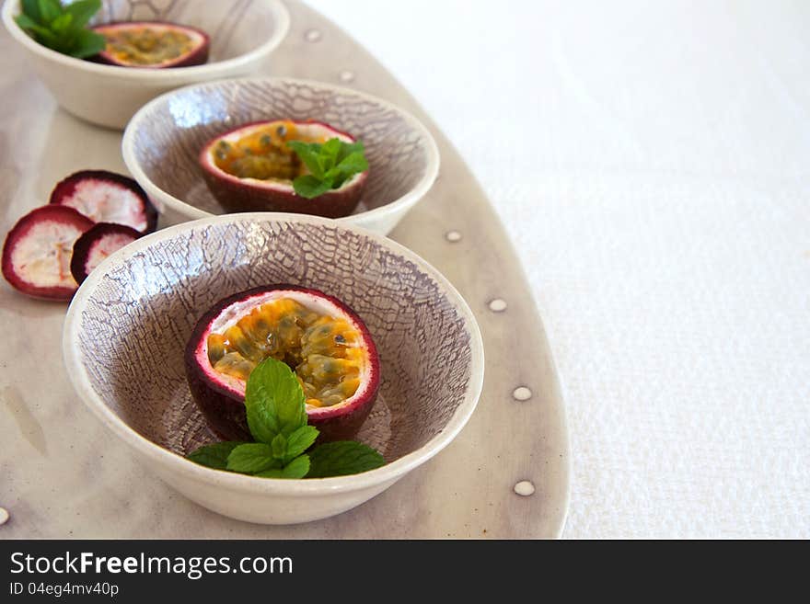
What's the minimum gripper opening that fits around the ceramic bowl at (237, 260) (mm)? around 117 millimeters
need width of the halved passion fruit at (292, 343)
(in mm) around 53 millimeters
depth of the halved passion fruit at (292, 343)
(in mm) around 428 millimeters
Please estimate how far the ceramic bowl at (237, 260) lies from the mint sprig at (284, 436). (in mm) around 75 millimeters
